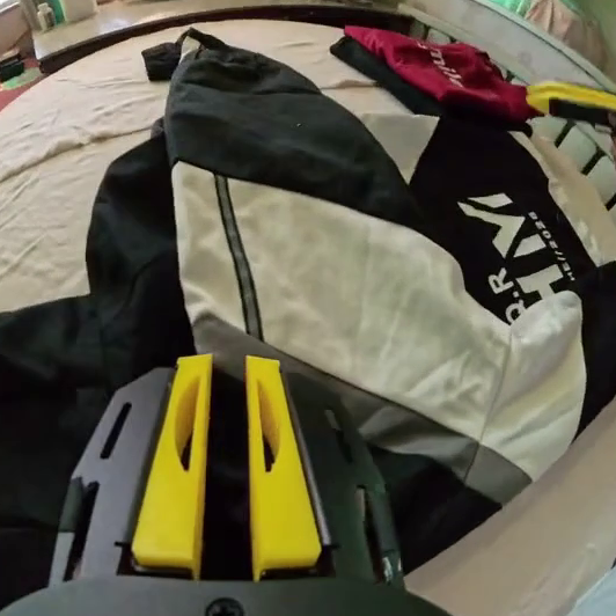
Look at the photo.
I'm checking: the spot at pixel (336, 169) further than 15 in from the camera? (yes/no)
No

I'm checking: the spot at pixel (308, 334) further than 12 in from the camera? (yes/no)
No

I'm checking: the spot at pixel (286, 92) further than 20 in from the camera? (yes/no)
No

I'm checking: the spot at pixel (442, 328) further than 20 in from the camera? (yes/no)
No

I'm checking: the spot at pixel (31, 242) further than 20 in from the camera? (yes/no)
No

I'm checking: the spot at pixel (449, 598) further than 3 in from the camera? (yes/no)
Yes

